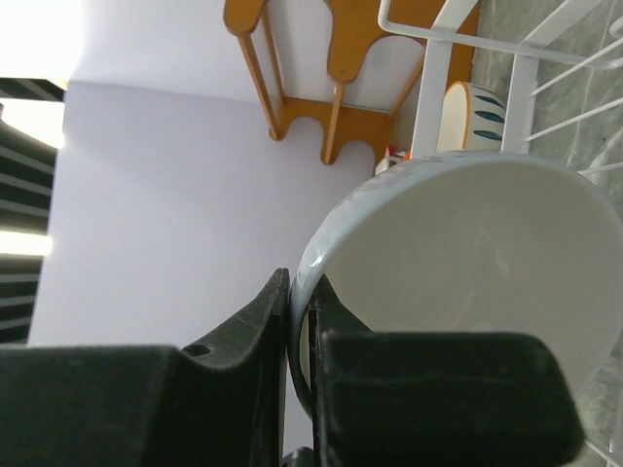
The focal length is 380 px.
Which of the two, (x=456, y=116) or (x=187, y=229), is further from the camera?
(x=187, y=229)

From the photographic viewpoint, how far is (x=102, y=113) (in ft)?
3.265

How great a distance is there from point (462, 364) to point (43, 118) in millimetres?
3016

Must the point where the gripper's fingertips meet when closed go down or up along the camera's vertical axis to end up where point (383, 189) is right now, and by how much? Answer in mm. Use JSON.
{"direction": "up", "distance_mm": 29}

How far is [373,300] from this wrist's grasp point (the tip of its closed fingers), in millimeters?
33

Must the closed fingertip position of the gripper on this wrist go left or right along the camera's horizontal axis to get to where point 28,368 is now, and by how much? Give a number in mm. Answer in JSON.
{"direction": "left", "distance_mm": 22}

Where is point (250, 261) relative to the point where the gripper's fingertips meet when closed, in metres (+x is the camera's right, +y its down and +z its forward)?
(-0.171, 0.061, 0.831)

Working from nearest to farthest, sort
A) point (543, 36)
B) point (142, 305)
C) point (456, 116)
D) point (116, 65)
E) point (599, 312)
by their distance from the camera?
point (599, 312) → point (543, 36) → point (456, 116) → point (116, 65) → point (142, 305)

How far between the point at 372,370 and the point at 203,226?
39.22 inches

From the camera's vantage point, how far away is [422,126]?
216 millimetres

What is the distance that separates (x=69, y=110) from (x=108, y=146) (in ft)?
0.482

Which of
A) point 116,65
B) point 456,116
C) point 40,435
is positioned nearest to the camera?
point 40,435

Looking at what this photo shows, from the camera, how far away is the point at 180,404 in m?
0.031

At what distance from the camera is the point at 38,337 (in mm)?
990

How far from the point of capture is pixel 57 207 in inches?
39.38

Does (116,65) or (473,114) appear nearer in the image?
(473,114)

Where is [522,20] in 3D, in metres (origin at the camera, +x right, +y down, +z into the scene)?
(0.187, -0.193, 0.348)

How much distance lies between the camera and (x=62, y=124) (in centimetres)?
100.3

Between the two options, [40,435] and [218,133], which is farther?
[218,133]

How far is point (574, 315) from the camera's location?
14.8 cm

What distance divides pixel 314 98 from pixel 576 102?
76.1 cm

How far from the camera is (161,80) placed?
93.3cm

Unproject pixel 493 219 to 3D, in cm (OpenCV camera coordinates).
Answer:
(6.8, -0.4, 14.9)

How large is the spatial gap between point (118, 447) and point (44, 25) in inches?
37.63

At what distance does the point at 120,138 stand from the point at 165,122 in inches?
5.09

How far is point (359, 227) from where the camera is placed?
0.359ft

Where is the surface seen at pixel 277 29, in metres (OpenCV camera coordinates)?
(-0.070, -0.346, 0.655)
